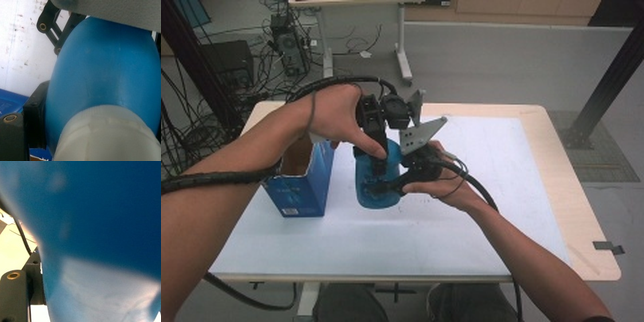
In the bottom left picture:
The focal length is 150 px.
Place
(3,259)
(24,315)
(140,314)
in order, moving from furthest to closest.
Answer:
(3,259)
(140,314)
(24,315)

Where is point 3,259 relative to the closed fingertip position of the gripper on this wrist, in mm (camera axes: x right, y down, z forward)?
(-655, 149, 1079)

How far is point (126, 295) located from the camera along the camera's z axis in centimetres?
6.4

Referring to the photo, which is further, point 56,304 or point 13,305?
point 56,304

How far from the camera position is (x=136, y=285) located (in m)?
0.06

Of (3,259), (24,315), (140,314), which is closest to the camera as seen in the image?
(24,315)

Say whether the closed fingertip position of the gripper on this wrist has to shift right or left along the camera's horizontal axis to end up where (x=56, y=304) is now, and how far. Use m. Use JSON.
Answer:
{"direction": "left", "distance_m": 0.017}

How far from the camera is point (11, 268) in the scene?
113.0 cm

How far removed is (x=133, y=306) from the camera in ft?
0.22

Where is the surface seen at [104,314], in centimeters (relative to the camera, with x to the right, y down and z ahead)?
(1.2, 3.5, 7.1)

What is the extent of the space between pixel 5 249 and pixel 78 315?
1.38 meters

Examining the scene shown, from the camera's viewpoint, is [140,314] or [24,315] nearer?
[24,315]

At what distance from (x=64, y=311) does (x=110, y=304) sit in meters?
0.03

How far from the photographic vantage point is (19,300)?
0.06 metres

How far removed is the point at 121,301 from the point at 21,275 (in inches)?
2.03

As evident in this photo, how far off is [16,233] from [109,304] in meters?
1.55

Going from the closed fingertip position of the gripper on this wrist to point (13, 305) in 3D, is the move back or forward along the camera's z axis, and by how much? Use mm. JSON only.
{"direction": "back", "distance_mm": 55}

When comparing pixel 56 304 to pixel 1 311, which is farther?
pixel 56 304

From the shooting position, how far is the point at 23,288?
0.220 ft

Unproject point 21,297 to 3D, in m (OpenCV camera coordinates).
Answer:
(-0.026, 0.024, 0.062)

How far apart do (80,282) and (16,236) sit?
1513 millimetres

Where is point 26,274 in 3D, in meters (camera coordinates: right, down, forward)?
(-0.032, 0.019, 0.085)

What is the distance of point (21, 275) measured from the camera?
0.08m

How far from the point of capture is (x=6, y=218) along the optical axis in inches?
64.65

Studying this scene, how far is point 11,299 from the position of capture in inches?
2.38

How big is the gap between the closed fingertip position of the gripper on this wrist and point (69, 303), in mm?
48

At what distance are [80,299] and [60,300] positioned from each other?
0.043 ft
